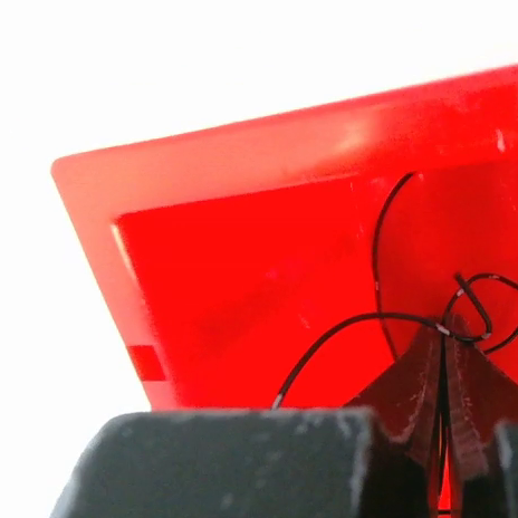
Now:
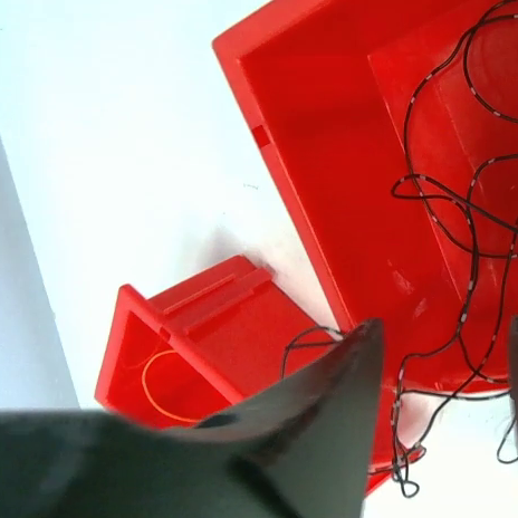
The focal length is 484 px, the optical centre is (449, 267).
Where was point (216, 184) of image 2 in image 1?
[106, 400]
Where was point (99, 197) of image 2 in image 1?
out of view
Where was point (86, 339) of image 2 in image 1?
out of view
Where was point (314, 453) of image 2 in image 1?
on the gripper
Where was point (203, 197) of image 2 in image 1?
[85, 411]
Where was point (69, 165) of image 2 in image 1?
out of view
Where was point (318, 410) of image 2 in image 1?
on the gripper
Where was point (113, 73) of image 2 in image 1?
out of view
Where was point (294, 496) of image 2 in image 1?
on the gripper
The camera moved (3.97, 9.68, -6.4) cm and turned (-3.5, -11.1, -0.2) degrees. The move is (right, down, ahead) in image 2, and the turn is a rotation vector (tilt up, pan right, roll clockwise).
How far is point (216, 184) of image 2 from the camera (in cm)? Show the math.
In image 1: (106, 400)
Lens distortion: small
Without the rotation = (106, 400) rotated by (3.5, 11.1, 0.2) degrees = (234, 356)
Disparity in y = 356 − 184 = 172 px
Pixels from centre = 356 − 267 = 89 px
Depth = (focal length × move down − pixels from centre × move ahead) / disparity = (484 × 9.68 − 89 × (-6.4)) / 172 = (4685.12 − (-569.6)) / 172 = 5254.72 / 172 = 30.6 cm
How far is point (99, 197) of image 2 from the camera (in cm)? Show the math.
In image 1: out of view, so can't triangulate
Depth ≈ 35.9 cm
